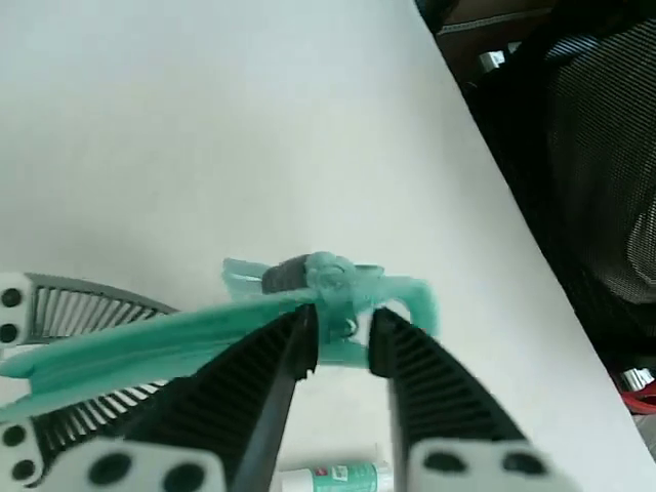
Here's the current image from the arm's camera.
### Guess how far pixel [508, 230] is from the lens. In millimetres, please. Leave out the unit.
451

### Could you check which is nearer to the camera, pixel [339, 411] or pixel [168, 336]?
pixel [168, 336]

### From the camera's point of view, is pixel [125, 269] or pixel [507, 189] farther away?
pixel [507, 189]

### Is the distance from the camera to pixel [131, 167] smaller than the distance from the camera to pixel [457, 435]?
nope

